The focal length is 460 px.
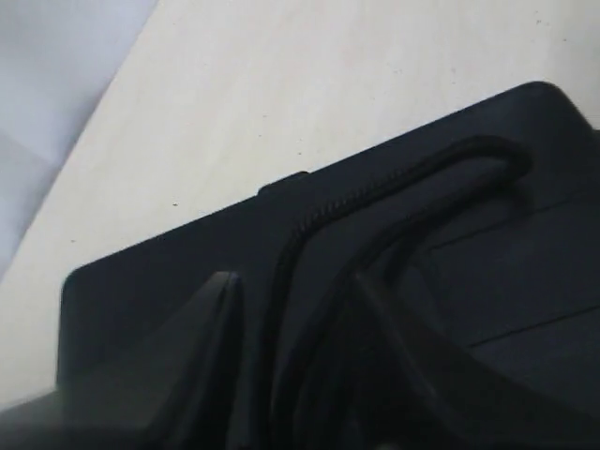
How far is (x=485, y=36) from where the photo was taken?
30.0 cm

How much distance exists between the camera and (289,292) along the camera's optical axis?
0.651 ft

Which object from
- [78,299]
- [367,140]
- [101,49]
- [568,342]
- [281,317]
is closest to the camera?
[568,342]

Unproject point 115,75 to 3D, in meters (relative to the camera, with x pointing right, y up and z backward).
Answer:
(-0.177, 0.125, -0.452)

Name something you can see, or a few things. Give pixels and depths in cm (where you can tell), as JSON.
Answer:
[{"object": "cord", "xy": [375, 192]}, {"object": "case", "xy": [170, 272], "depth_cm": 22.7}]

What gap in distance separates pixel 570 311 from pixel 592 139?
7.1 cm

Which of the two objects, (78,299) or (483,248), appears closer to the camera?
(483,248)

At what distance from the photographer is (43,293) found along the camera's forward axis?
13.64 inches

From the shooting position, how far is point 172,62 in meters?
0.42

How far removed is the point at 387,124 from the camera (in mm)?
297

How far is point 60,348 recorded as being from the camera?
0.766 feet

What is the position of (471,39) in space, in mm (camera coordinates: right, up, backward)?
(113, 107, -303)

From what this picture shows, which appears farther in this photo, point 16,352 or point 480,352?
point 16,352

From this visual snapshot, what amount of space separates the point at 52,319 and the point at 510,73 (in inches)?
13.59

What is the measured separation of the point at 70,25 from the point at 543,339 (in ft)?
1.42

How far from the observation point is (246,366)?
0.19 m

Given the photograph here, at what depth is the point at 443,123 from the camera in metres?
0.21

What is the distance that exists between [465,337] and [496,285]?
0.072ft
